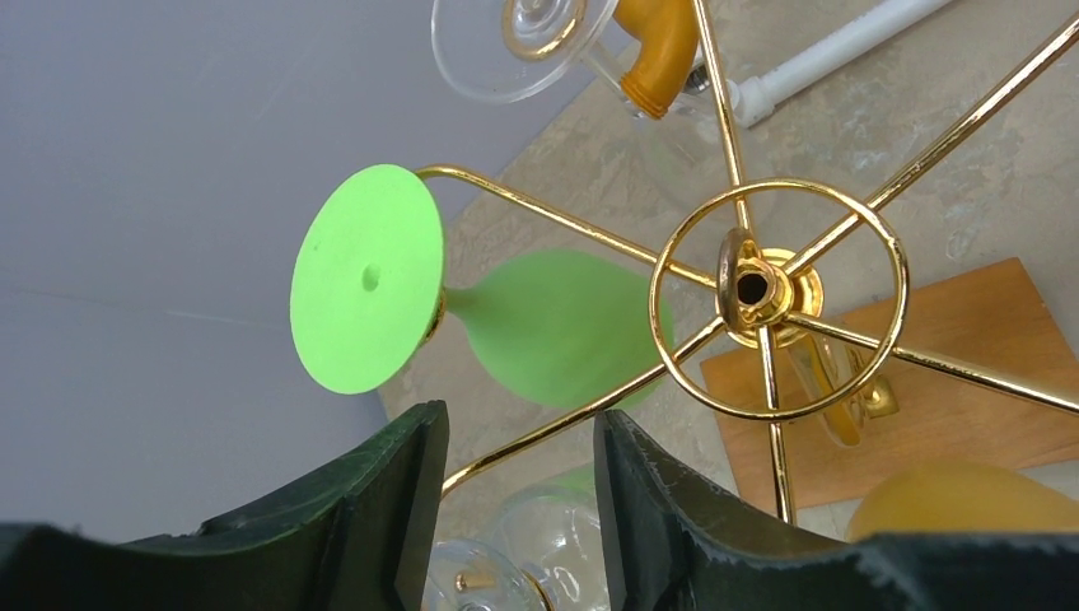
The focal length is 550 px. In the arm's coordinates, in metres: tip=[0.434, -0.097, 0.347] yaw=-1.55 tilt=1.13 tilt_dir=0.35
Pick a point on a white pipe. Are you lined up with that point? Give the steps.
White pipe: pixel (780, 83)
Going straight down, the gripper lands at: (778, 405)
Gap right in the picture ≈ 0.025 m
Gap up in the picture ≈ 0.247 m
Picture right, in the arm's axes = (cos(yaw), sin(yaw)) = (cos(-1.55), sin(-1.55)) = (0.021, -1.000)
Picture up, in the arm's axes = (-sin(yaw), cos(yaw)) = (1.000, 0.021)
Move = gap right * picture right + gap up * picture up = 0.025 * (0.021, -1.000) + 0.247 * (1.000, 0.021) = (0.248, -0.020) m
Goal = tip + move = (0.434, -0.097) + (0.248, -0.020) = (0.682, -0.117) m
Length of the move = sqrt(0.248^2 + (-0.020)^2) = 0.249 m
Lined up (within 0.02 m)? 0.249 >= 0.02, so no
